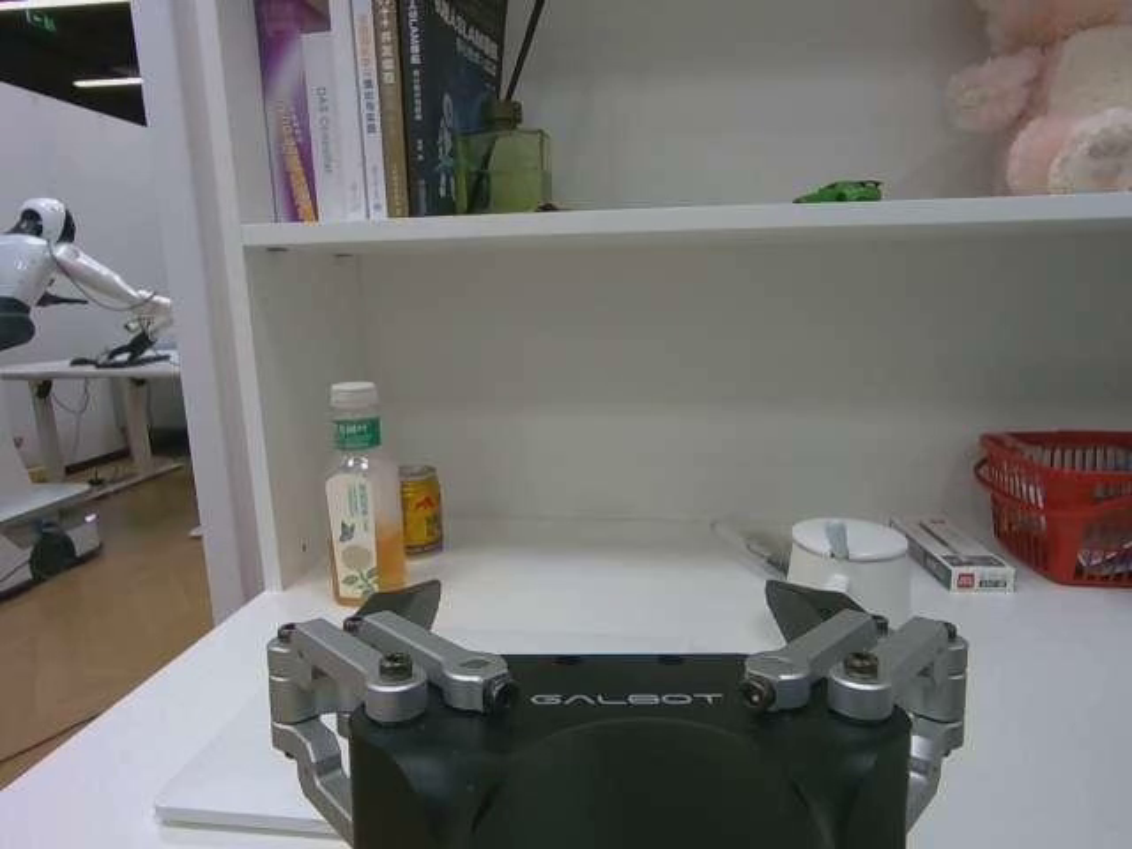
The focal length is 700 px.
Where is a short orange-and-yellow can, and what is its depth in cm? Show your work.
Pixel: (420, 512)
Edges: (418, 466), (425, 553)
Apparent size = √((425 - 418)² + (553 - 466)²) = 87 px
Physical size ≈ 9.4 cm
Distance = focal length × physical size / apparent size = 700 × 9.4 / 87 = 75.6 cm
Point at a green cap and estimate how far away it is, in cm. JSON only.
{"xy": [354, 397], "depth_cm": 61.5}
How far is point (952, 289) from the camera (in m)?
0.760
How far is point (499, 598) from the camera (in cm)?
66.0
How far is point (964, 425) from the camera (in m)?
0.788
